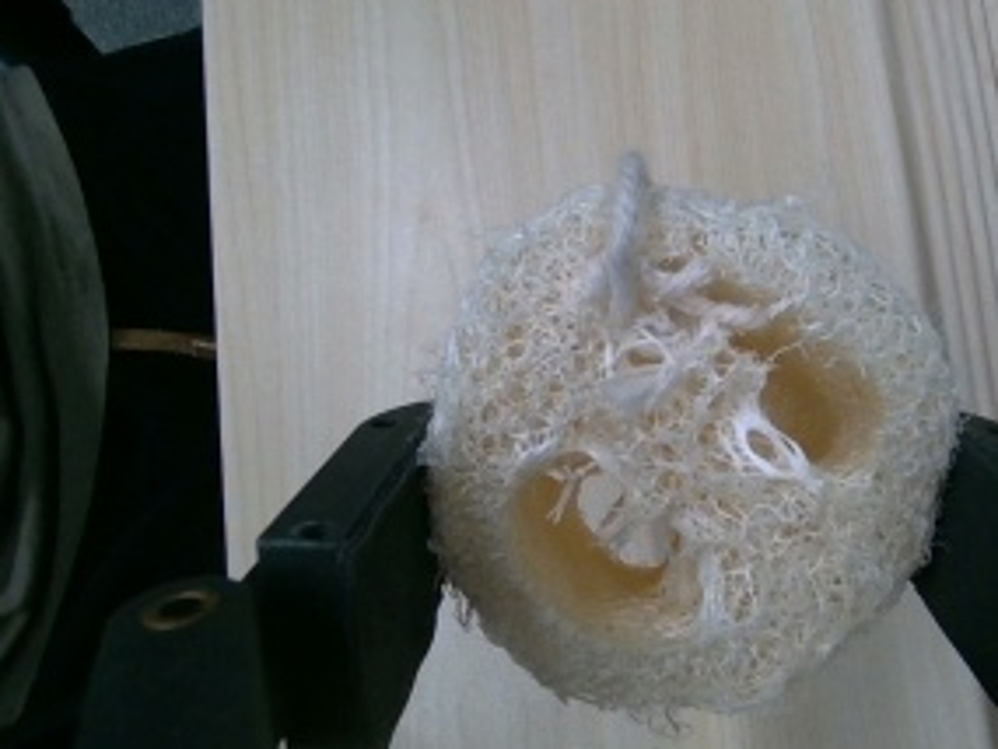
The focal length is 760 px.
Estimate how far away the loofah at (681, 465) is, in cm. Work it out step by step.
Physical size ≈ 5.1 cm
Opposite edges: (611, 705), (759, 205)
Size in the image = √((759 − 611)² + (705 − 205)²) = 521 px
Distance from the camera = focal length × physical size ÷ size in the image = 760 × 5.1 ÷ 521 = 7.4 cm
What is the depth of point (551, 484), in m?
0.07
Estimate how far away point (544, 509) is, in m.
0.07
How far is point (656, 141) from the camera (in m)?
0.22
